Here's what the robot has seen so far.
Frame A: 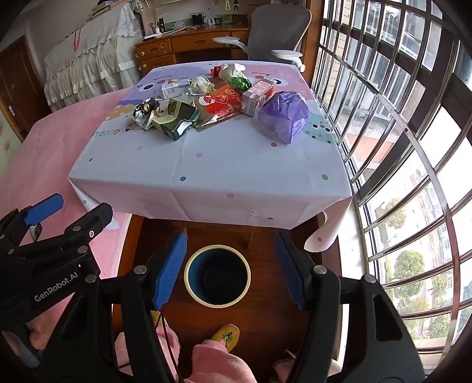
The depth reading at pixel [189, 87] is 0.44 m.
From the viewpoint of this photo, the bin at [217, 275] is 0.78 m away.
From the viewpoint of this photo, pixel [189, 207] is 0.35 m away.
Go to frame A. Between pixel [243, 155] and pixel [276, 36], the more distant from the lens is pixel [276, 36].
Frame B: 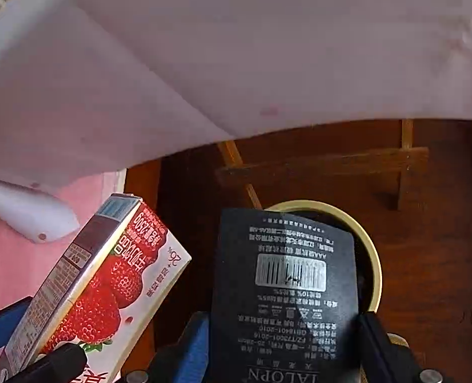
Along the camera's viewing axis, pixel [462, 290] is 0.50 m out.
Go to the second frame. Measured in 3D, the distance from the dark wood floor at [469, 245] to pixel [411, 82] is 0.61 m.
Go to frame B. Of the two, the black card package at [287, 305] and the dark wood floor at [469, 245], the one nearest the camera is the black card package.
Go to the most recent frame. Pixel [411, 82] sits 0.12 m from the camera.
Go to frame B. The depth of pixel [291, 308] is 0.10 m.
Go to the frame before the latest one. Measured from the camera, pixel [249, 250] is 0.87 m away.
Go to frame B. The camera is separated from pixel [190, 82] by 0.14 m.
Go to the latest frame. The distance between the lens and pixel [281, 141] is 0.81 m.
